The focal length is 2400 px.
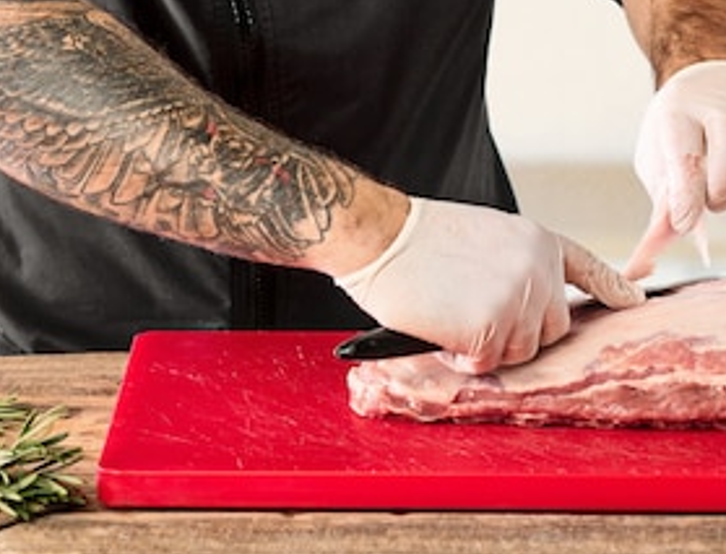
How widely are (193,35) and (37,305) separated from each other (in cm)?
36

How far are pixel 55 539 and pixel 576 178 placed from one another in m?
2.77

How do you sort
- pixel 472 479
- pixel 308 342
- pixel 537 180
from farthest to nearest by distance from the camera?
pixel 537 180 > pixel 308 342 > pixel 472 479

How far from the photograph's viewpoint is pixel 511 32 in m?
4.65

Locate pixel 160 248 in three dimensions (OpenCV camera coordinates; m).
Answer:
(-0.21, -0.03, 2.52)

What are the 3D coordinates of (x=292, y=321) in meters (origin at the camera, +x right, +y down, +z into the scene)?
(-0.07, 0.05, 2.52)

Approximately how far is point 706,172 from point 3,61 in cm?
67

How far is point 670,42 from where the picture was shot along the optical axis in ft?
8.26

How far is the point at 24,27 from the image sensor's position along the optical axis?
2.14 metres

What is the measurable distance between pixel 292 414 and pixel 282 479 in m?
0.17

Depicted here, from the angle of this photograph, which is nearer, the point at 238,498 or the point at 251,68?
the point at 238,498

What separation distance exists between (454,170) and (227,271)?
30 centimetres

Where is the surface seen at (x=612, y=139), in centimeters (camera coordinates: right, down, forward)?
(49, -27, 467)

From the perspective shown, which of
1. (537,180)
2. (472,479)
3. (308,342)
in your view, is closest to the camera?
(472,479)

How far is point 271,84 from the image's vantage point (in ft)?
8.10

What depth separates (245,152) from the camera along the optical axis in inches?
82.9

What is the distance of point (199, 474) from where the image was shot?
6.27ft

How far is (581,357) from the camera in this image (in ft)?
6.81

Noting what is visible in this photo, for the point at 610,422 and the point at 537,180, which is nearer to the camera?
the point at 610,422

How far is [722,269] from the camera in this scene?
3.97 metres

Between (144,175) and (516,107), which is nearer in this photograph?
(144,175)

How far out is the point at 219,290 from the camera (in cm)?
250

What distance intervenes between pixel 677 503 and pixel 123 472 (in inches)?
17.2
